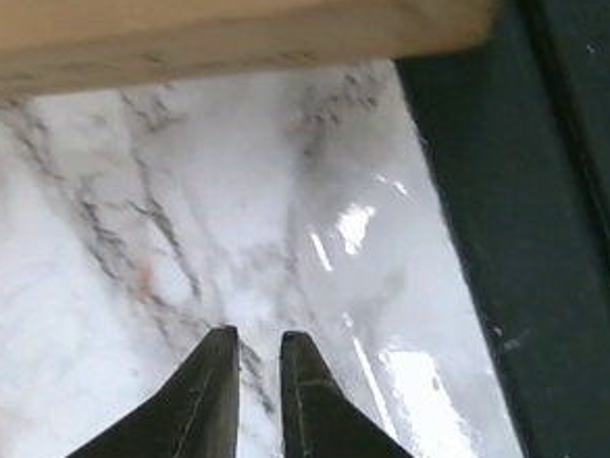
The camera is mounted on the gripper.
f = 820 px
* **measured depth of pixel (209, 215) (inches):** 9
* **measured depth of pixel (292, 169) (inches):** 9
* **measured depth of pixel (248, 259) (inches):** 9
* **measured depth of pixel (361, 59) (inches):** 8
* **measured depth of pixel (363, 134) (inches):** 9
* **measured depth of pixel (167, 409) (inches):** 4
